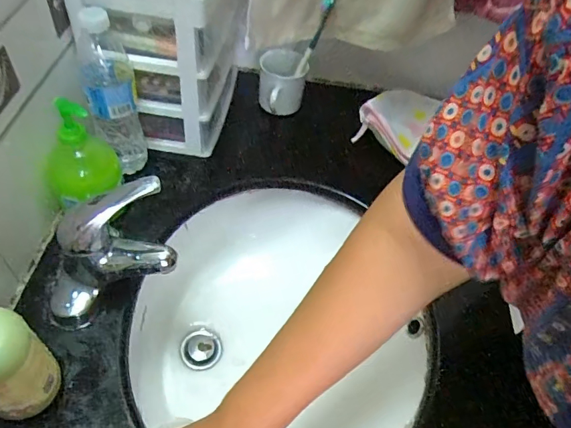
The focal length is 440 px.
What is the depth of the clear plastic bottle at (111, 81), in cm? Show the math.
Edges: (93, 6), (125, 174)
Actual size ~ 22.3 cm
Size in the image = sqrt((125 - 93)**2 + (174 - 6)**2) = 171 px
Distance from the camera = focal length * actual size / size in the image = 440 * 22.3 / 171 = 57.4 cm
